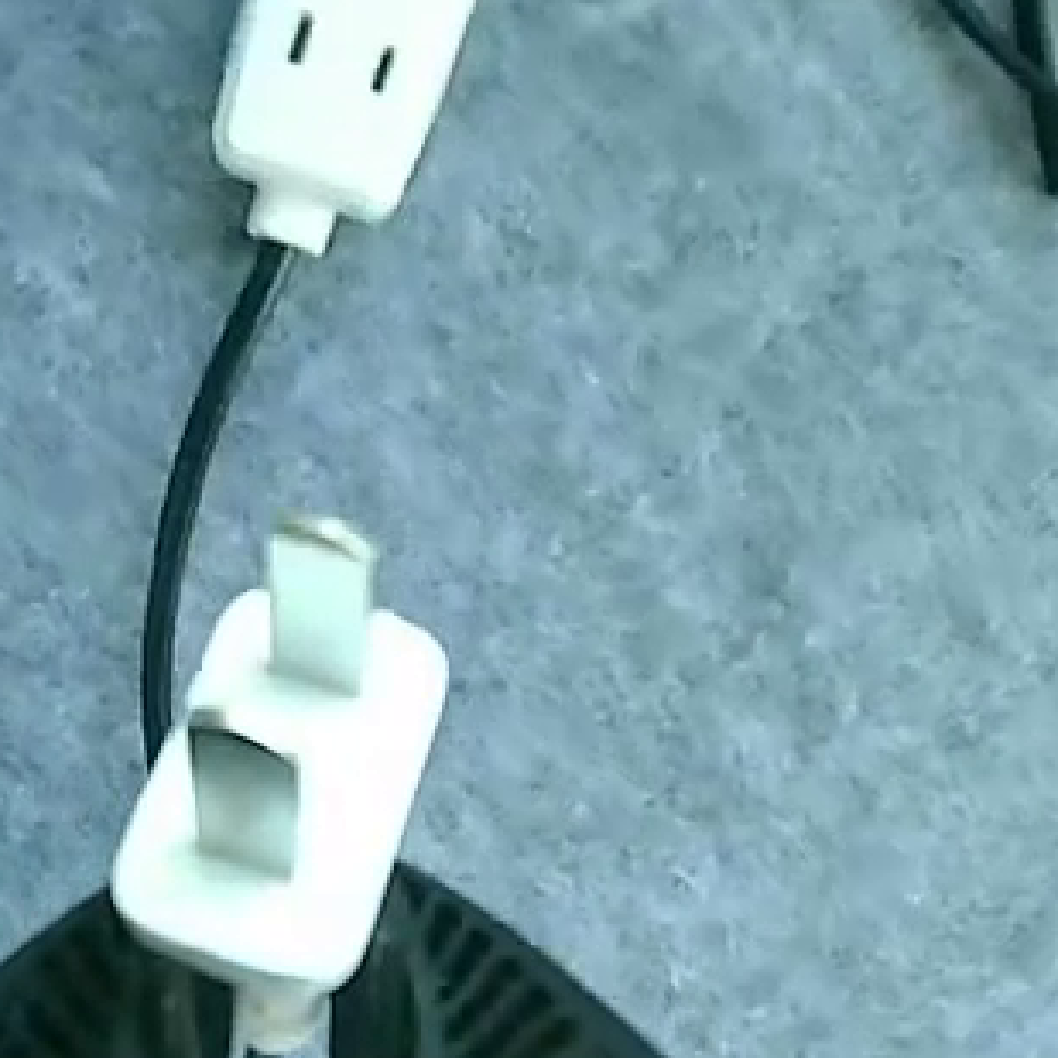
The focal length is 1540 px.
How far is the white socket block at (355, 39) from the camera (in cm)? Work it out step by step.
True span ≈ 2.9 cm
Endpoints: (242, 2), (450, 71)
Span in the image = √((450 - 242)² + (71 - 2)²) = 219 px
Distance from the camera = focal length × true span / span in the image = 1540 × 2.9 / 219 = 20.4 cm
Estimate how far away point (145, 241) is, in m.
0.228
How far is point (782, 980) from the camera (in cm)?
25.8
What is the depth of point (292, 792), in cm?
10.7
